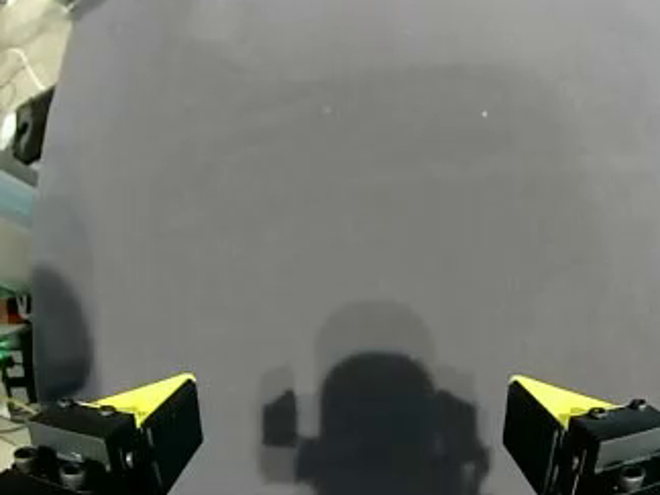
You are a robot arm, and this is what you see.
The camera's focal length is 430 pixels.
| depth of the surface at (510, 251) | 0.25 metres |
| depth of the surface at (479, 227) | 0.26 metres |
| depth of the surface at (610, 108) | 0.26 metres |
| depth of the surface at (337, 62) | 0.30 metres |
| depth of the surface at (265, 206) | 0.28 metres |
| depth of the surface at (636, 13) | 0.28 metres |
